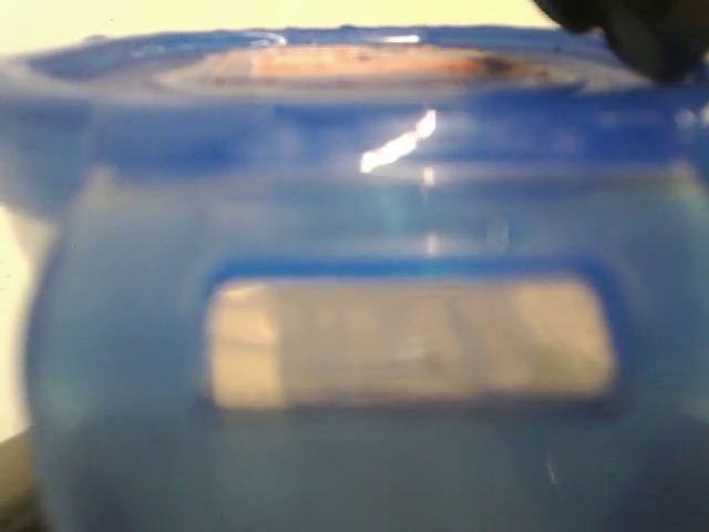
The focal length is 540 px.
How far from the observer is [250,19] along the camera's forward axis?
1.425ft
